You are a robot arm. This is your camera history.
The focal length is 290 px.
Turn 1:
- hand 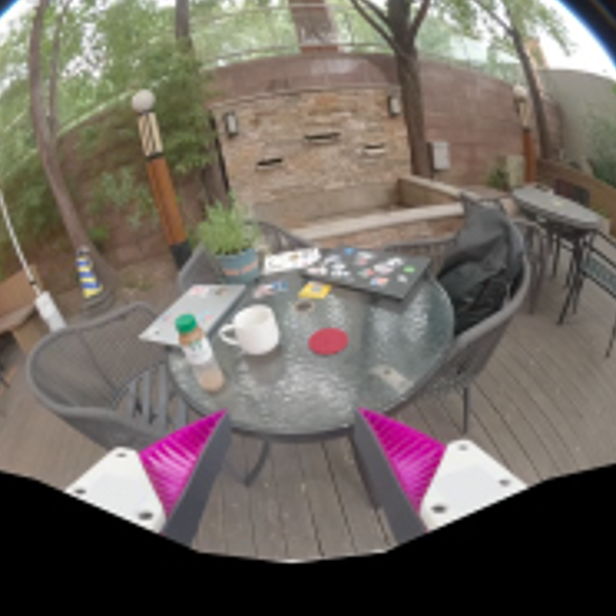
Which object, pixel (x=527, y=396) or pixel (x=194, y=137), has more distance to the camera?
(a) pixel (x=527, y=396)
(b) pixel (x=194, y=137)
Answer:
(b)
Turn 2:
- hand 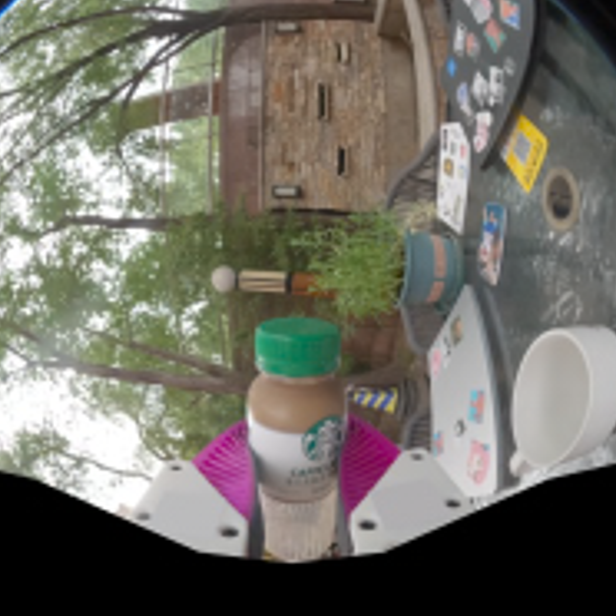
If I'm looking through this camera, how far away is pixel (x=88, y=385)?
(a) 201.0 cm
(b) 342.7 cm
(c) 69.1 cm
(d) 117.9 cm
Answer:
(b)
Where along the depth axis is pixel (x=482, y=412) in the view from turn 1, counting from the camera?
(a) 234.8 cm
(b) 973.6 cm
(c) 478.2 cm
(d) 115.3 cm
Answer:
(d)
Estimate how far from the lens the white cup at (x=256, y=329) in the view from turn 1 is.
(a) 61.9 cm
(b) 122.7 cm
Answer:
(a)
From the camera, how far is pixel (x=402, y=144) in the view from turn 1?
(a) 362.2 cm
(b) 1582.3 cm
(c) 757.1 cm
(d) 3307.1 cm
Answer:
(a)
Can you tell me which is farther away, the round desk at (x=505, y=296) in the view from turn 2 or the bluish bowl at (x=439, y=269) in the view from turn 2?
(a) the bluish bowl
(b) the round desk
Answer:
(a)
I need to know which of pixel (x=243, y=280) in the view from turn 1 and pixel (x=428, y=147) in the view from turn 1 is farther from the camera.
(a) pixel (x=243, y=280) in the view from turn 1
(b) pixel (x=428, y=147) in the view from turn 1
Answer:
(b)
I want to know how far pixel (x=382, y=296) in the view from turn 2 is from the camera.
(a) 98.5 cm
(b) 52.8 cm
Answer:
(b)
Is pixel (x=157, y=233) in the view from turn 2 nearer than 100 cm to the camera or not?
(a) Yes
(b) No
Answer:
(b)
